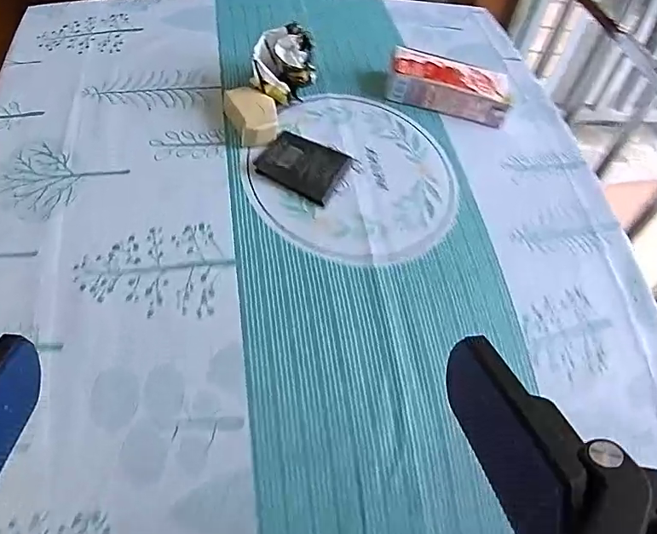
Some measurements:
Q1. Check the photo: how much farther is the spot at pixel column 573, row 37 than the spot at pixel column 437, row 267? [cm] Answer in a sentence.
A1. The difference in camera distance, the spot at pixel column 573, row 37 minus the spot at pixel column 437, row 267, is 32.9 cm.

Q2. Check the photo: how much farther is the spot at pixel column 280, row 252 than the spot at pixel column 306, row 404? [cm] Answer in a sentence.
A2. The difference in camera distance, the spot at pixel column 280, row 252 minus the spot at pixel column 306, row 404, is 5.9 cm.

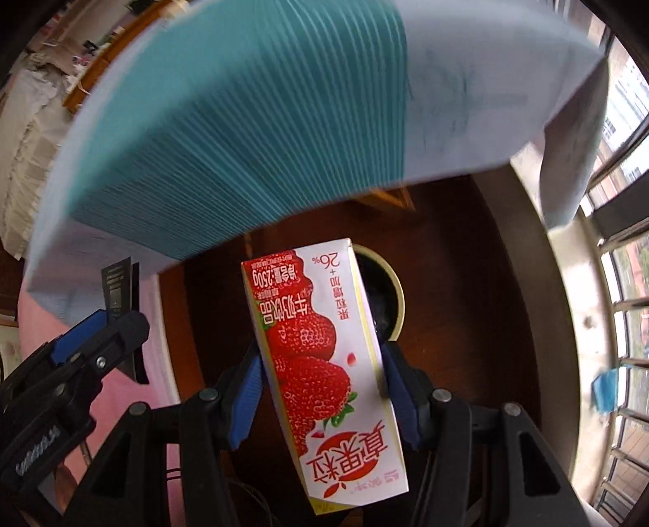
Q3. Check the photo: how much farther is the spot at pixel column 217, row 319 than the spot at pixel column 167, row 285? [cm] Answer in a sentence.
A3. The difference in camera distance, the spot at pixel column 217, row 319 minus the spot at pixel column 167, row 285, is 16.2 cm.

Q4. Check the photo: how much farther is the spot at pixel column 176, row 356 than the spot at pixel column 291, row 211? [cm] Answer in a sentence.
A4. The difference in camera distance, the spot at pixel column 176, row 356 minus the spot at pixel column 291, row 211, is 36.5 cm.

